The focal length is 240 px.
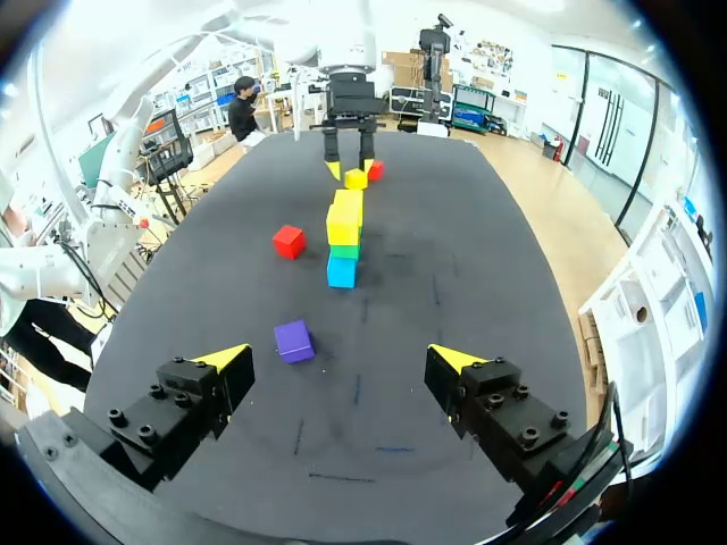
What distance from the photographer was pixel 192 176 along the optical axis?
2.374 meters

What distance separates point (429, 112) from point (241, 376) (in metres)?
2.627

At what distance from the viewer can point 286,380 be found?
0.211 meters

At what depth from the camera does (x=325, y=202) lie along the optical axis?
40.2 cm

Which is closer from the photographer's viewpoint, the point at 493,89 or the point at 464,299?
the point at 464,299

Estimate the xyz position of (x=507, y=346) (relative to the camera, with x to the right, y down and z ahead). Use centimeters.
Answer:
(17.5, 9.1, 21.2)

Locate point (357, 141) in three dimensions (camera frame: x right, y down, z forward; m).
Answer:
(0.024, -0.344, 0.604)

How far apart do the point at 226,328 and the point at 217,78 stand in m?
5.006

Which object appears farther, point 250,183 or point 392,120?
point 392,120

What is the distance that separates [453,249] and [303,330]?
229 millimetres

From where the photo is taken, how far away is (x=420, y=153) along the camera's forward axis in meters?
0.537

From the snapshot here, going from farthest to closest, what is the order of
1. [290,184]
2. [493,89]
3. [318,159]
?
[493,89] > [318,159] > [290,184]

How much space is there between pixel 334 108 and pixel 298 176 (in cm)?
19.9

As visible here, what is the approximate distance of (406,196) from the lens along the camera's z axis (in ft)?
1.323

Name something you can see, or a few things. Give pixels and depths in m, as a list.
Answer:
- purple cube [294, 341]: 0.209 m

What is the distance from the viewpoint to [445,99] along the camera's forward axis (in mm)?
2704

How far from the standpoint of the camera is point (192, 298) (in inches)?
11.05

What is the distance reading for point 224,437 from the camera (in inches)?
6.54
